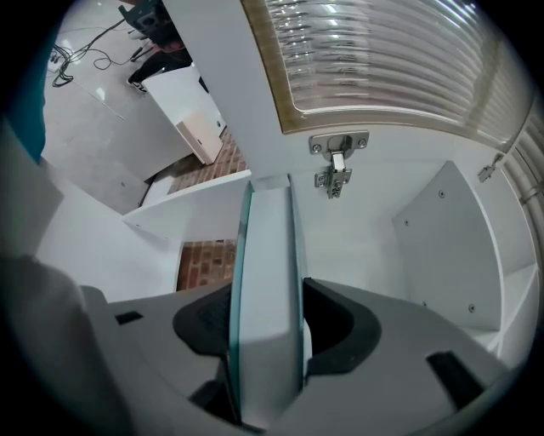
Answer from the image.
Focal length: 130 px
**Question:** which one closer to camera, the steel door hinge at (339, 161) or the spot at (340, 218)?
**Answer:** steel door hinge at (339, 161)

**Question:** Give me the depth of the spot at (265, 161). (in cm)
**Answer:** 13.4

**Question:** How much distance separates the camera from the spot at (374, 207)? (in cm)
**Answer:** 21.5

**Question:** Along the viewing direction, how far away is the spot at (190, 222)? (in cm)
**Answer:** 28.2

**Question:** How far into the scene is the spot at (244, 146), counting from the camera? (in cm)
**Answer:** 11.7

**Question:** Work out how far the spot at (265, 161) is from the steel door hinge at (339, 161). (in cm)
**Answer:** 8.1

